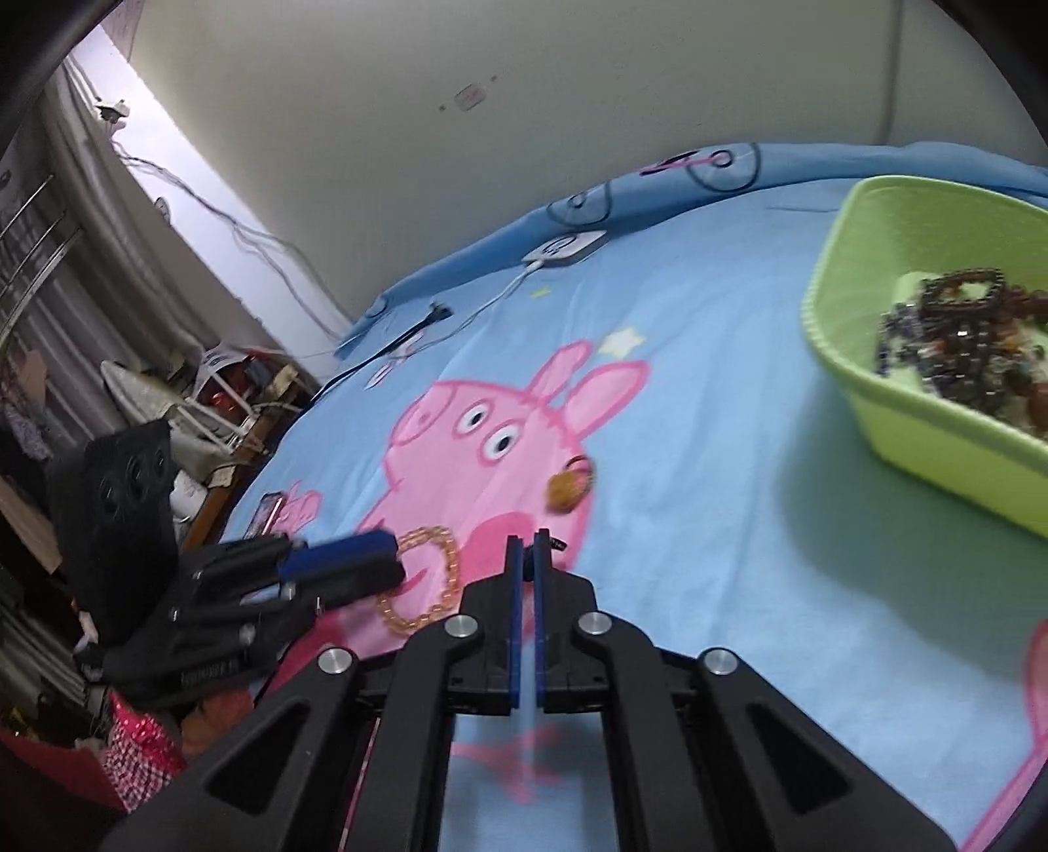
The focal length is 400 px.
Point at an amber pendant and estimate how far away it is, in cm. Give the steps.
Position in the image: (568, 489)
Endpoints: (546, 509), (593, 464)
Apparent size = sqrt((593 - 546)**2 + (509 - 464)**2) = 65 px
Actual size ~ 2.9 cm
Depth = focal length * actual size / apparent size = 400 * 2.9 / 65 = 17.8 cm
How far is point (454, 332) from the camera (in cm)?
40.0
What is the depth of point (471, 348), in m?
0.35
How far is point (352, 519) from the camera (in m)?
0.28
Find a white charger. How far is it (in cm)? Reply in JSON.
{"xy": [567, 248], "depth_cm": 36.3}
